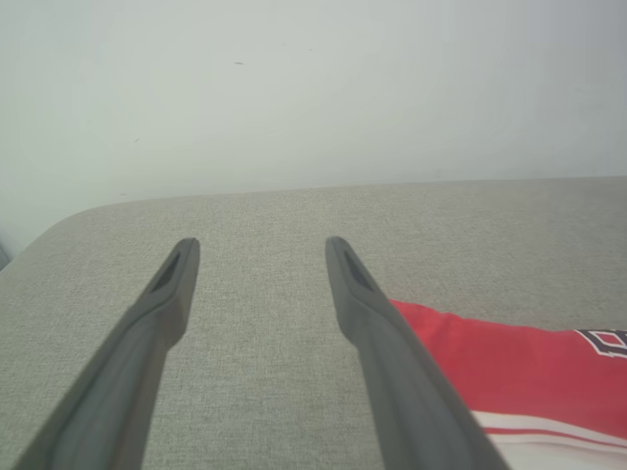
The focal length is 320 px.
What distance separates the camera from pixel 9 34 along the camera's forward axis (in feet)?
1.45

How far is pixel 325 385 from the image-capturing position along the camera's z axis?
0.21m

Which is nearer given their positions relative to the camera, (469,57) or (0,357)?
(0,357)

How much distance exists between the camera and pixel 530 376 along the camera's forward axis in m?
0.22

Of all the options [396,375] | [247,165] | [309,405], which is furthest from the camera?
[247,165]

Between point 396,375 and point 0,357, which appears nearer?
point 396,375

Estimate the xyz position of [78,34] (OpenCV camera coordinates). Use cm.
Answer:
(-38.1, -32.9, 45.6)

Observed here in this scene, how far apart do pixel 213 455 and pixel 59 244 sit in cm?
33.7

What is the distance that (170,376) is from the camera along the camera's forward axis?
0.692ft

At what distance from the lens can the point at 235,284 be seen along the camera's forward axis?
0.936ft

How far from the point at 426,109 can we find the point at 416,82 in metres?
0.05

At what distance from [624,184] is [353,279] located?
55.7cm

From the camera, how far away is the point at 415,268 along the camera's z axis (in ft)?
0.99

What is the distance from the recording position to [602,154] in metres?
0.67

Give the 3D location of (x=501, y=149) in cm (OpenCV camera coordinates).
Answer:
(35.3, -16.2, 63.7)

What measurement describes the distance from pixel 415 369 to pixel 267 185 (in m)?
0.59

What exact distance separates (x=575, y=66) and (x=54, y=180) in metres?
1.00

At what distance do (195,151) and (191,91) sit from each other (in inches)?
4.22

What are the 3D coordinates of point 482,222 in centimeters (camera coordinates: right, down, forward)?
(18.3, -1.4, 36.8)

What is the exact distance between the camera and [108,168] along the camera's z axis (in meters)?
0.59

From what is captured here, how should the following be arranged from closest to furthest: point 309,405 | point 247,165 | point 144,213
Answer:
point 309,405, point 144,213, point 247,165

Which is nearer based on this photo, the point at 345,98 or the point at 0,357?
the point at 0,357

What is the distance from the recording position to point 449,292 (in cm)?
27.8
